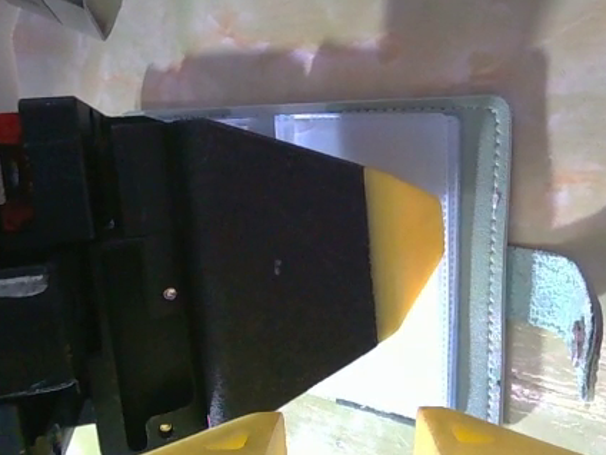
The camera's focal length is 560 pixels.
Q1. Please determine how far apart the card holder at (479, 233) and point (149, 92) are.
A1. Around 149 millimetres, point to point.

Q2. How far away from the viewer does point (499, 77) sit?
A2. Estimated at 148 millimetres.

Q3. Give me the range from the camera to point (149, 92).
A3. Somewhere near 232 millimetres.

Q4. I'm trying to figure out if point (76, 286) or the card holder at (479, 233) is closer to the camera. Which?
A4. Point (76, 286) is closer to the camera.

